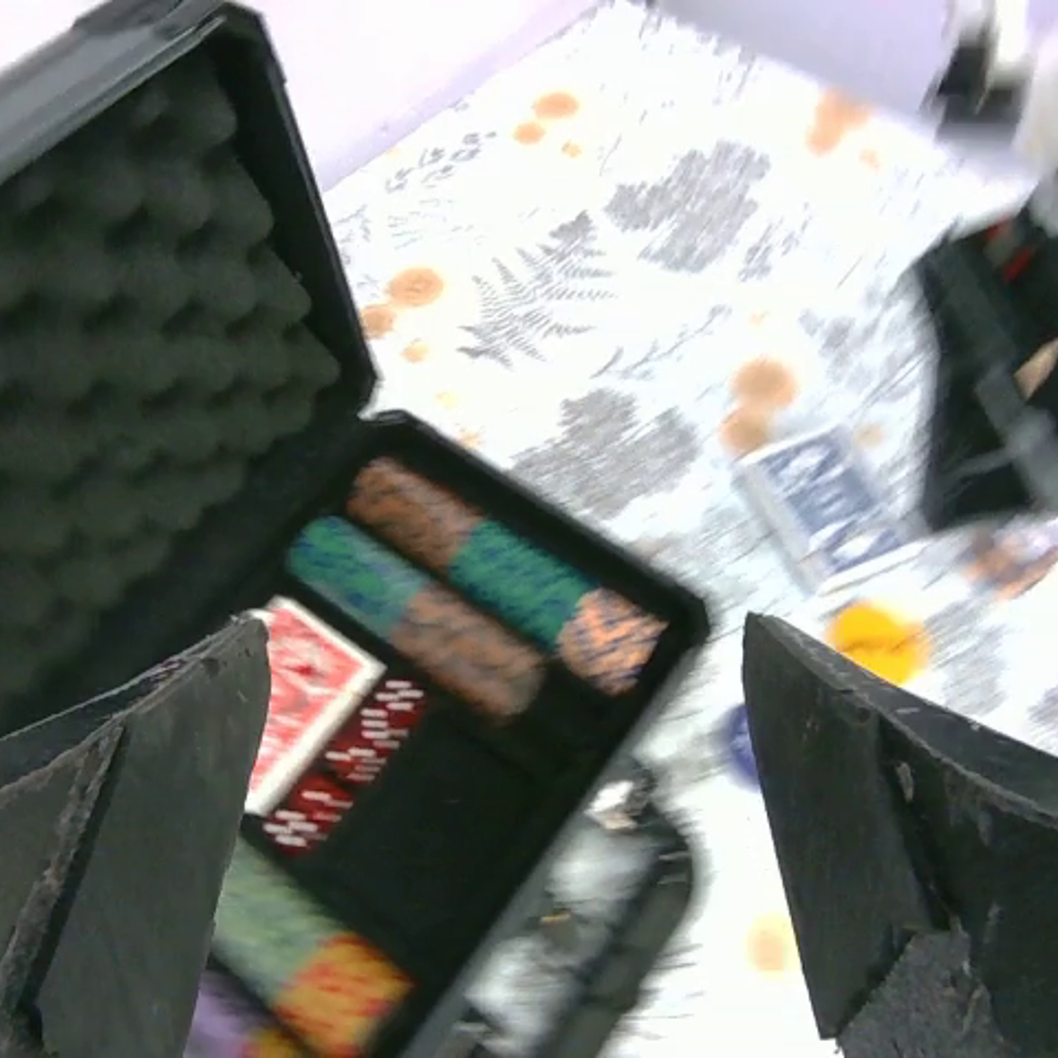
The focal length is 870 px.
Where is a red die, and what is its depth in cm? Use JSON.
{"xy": [303, 821], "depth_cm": 39.5}
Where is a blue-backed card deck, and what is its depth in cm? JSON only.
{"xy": [812, 486], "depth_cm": 48.2}
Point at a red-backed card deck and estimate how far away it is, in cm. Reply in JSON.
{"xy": [320, 673], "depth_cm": 42.6}
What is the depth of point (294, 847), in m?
0.39
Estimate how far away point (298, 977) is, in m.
0.34
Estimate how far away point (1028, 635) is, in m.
0.45
